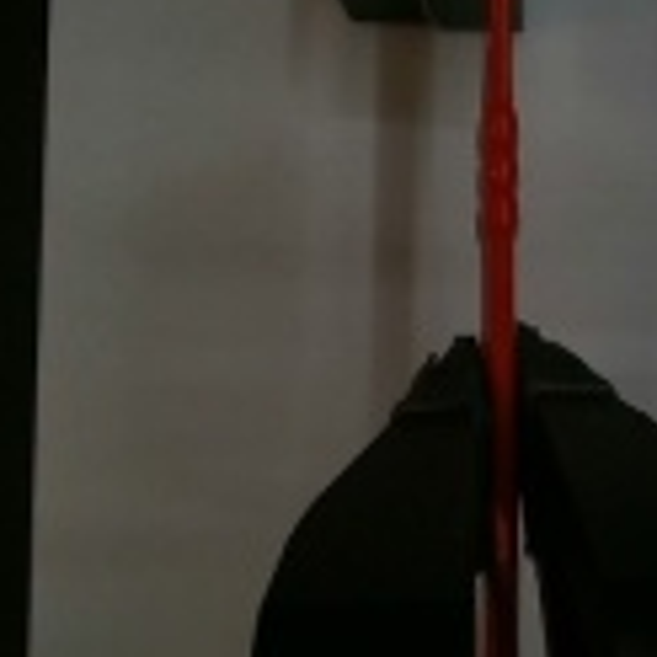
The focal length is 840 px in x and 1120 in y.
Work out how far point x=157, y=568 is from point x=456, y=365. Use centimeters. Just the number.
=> 12.4
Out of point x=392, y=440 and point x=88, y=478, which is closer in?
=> point x=392, y=440
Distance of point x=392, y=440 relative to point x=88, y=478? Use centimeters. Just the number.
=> 14.1
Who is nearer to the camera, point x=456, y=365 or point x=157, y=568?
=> point x=456, y=365
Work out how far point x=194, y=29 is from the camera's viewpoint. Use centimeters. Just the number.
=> 22.0
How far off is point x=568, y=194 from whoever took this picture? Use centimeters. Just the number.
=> 19.6
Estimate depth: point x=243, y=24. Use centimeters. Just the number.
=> 21.7
